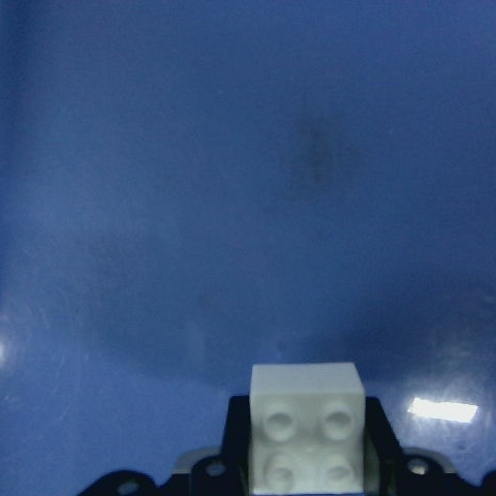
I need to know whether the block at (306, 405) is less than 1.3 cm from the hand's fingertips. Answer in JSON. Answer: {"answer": false}
